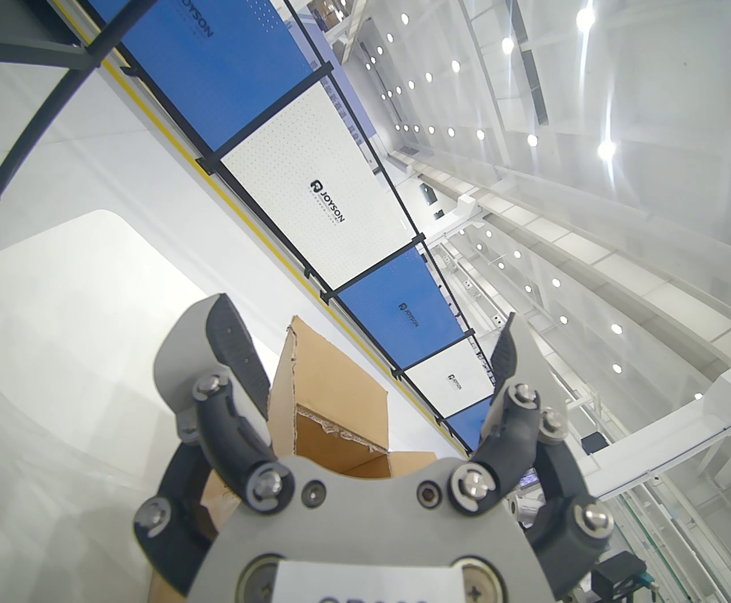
> what depth is the surface at (120, 70) at
A rough figure will do.
~167cm
> Tell which is farther away: the surface at (415, 379) or the surface at (333, 173).
the surface at (415, 379)
> What is the depth value of the surface at (393, 126)? A rough figure will do.
~752cm
> How far is the surface at (624, 224) from where the picture was taken? A rough figure will do.
~453cm
> Give me the depth of the surface at (277, 61). A rough figure will do.
~178cm
> How far do you reckon the surface at (333, 173) is from the surface at (277, 61)? A rough figure will do.
~80cm
> What is the distance between the camera and the surface at (582, 369)? A rough figure will do.
~633cm
